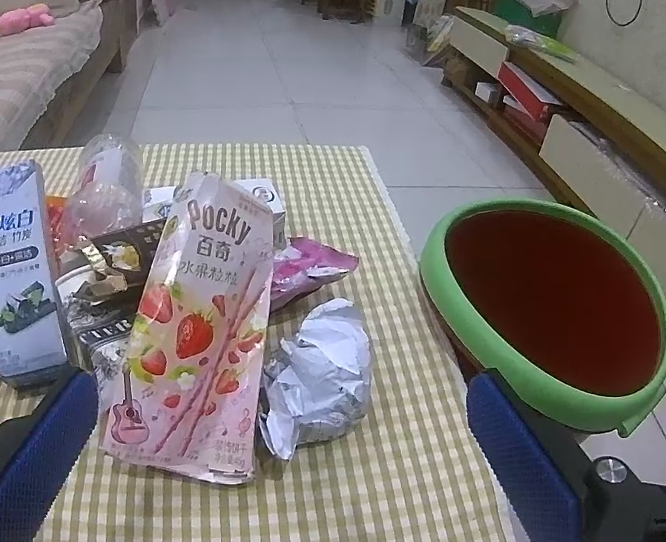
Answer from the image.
In this image, which is closer: the surface at x=313, y=403 or the surface at x=514, y=128?
The nearer one is the surface at x=313, y=403.
The surface at x=482, y=87 — depth?
171.0 centimeters from the camera.
How much distance lies between the surface at x=514, y=128 and the surface at x=173, y=252, point to point?
Around 162.7 centimeters.
